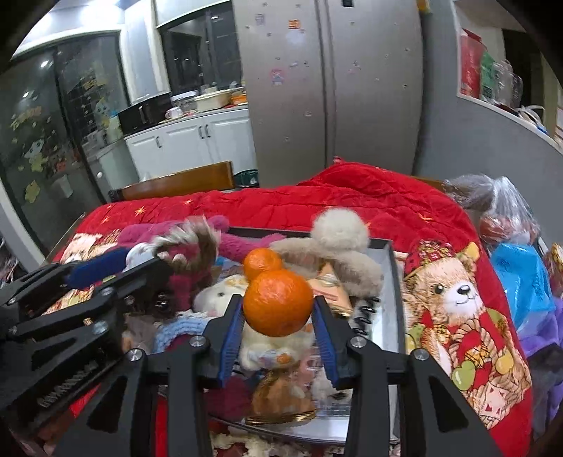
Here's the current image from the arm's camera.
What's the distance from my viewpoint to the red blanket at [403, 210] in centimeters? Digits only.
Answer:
30.2
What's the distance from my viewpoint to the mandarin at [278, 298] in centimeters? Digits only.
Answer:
10.1
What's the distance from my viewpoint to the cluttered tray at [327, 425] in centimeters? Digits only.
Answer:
12.6
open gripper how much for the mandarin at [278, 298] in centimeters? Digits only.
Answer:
3.5
